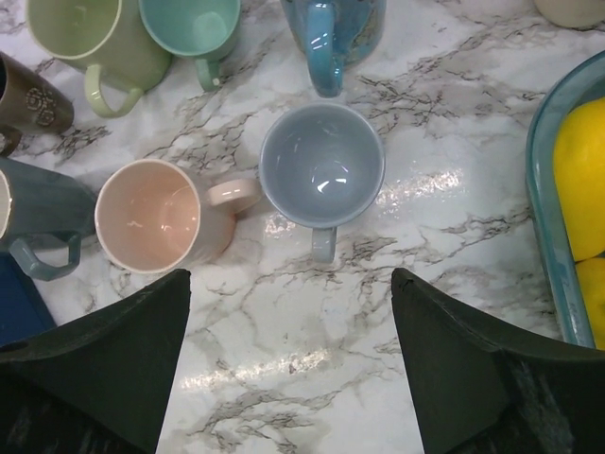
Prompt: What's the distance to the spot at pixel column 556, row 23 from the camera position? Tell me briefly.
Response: 31.4 cm or so.

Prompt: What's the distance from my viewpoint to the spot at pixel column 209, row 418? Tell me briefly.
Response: Approximately 36.0 cm.

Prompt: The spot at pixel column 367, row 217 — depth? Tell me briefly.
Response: It's 34.0 cm away.

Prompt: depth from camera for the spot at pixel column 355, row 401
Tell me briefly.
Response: Depth: 33.8 cm.

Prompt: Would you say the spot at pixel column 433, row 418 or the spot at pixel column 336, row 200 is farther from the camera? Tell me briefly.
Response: The spot at pixel column 336, row 200 is the more distant one.

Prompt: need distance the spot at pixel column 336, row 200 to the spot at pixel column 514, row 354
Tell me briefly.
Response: 26.7 cm or so.

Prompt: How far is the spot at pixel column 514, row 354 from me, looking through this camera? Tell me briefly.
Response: About 6.4 cm from the camera.

